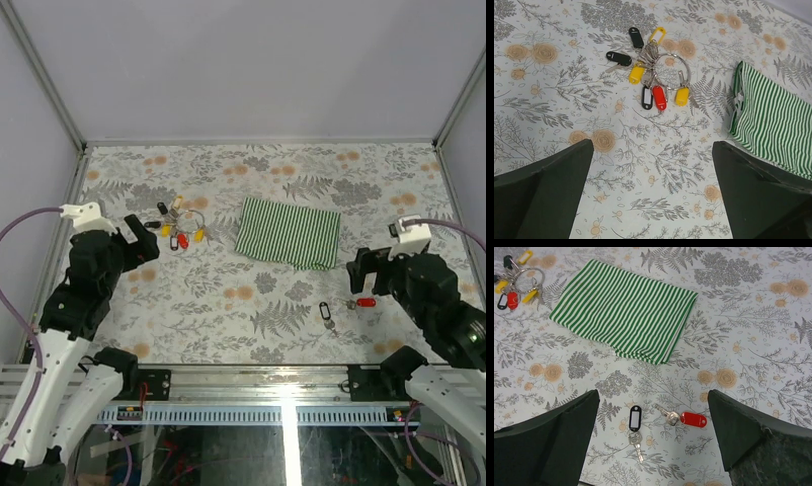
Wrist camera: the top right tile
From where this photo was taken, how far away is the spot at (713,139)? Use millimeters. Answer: Approx. 414 millimeters
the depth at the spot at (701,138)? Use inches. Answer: Approx. 16.0 inches
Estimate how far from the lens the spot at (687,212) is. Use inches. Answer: Approx. 14.3 inches
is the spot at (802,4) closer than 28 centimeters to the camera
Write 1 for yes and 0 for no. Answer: 0
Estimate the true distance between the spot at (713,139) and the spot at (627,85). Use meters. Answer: Approx. 0.201 meters
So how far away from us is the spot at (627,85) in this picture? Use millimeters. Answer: Approx. 387 millimeters
